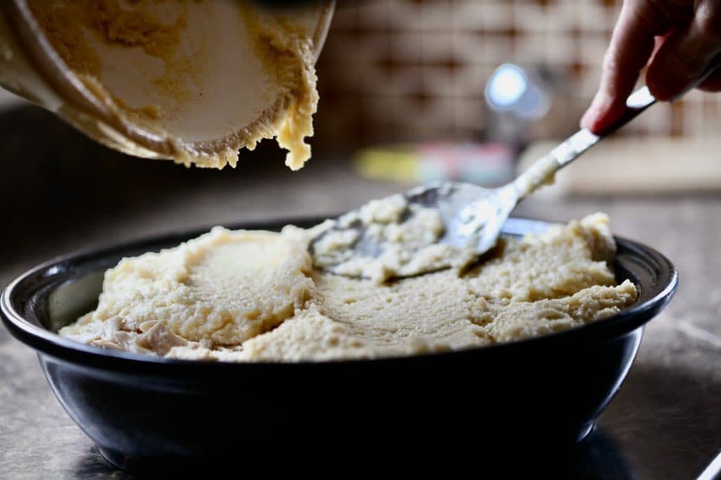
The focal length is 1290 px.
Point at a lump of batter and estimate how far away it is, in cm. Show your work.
Location: (344, 309)
Edges: (63, 331), (634, 288)
Size in the image = sqrt((634 - 63)^2 + (331 - 288)^2) = 573 px
True size: about 24.0 cm
Depth = focal length * true size / size in the image = 1290 * 24.0 / 573 = 54.0 cm
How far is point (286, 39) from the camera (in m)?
0.550
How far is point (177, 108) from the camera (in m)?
0.529
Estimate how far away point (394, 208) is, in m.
0.615
